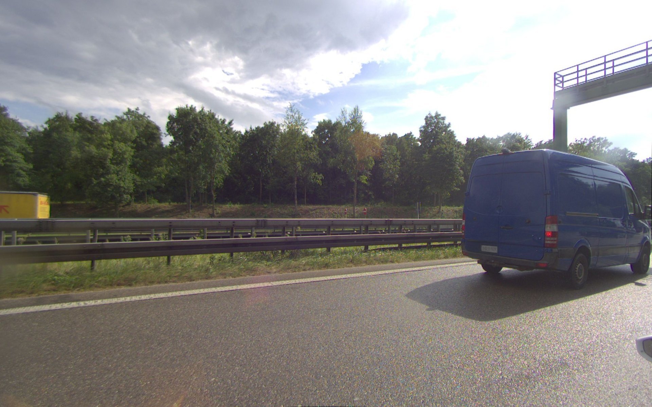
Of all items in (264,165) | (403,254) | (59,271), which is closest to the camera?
(59,271)

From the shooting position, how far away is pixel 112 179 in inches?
1553

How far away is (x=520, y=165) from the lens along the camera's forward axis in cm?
615

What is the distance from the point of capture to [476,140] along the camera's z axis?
77868mm

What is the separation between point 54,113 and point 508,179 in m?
60.0

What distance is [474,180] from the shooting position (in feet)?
22.3

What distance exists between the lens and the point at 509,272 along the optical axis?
6.19 metres

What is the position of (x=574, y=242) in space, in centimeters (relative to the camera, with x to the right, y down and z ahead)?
(480, 69, 653)

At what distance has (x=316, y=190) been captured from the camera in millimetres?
67103

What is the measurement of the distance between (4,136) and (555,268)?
186 feet

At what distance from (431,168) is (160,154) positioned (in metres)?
41.9

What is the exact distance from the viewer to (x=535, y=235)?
5.89 m

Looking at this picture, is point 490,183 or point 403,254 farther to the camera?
point 403,254

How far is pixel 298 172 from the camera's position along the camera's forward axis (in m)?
55.9

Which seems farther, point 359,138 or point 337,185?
point 337,185

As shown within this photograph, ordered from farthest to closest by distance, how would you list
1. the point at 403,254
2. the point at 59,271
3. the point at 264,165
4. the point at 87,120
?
the point at 264,165
the point at 87,120
the point at 403,254
the point at 59,271

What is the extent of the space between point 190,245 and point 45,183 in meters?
53.3

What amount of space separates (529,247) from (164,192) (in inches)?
2627

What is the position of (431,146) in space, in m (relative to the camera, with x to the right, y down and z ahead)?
(17.76, -9.81, 57.51)

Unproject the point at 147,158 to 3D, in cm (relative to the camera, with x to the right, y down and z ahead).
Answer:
(-2688, -670, 4959)

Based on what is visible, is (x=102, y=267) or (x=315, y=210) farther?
(x=315, y=210)

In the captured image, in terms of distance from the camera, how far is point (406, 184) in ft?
259

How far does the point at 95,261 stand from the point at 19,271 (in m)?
1.17
